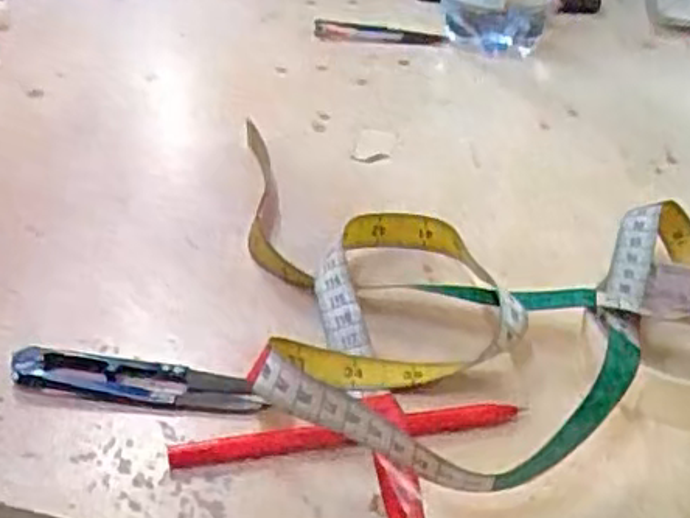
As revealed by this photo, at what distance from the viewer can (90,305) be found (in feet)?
1.372

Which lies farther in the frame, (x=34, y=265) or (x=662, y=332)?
(x=34, y=265)

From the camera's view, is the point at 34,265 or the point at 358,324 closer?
the point at 358,324

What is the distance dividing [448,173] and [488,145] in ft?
0.134

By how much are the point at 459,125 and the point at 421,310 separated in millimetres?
199

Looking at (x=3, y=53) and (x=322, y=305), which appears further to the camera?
(x=3, y=53)

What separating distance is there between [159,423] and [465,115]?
318 millimetres

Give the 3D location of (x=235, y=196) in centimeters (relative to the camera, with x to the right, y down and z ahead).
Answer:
(-6.1, -3.5, 50.3)

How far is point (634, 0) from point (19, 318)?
1.888 ft

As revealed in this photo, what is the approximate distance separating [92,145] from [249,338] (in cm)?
20.5

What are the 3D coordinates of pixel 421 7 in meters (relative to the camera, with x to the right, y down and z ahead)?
(0.067, -0.218, 0.759)

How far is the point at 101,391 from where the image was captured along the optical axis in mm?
372

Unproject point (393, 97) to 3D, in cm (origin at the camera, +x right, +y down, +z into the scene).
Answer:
(3.4, -11.2, 60.8)

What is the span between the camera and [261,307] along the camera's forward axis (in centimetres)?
42.6

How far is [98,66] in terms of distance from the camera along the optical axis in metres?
0.634

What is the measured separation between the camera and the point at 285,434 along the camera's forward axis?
34.7cm

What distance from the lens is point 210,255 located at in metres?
0.460

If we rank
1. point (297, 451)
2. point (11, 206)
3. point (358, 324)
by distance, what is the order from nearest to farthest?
point (297, 451), point (358, 324), point (11, 206)

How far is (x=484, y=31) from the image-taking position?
0.703 meters

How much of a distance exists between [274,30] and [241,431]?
436 mm

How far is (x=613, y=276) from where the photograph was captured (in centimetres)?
40.7

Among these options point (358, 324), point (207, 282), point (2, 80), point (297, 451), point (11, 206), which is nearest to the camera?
point (297, 451)

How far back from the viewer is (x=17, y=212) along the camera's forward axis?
485mm
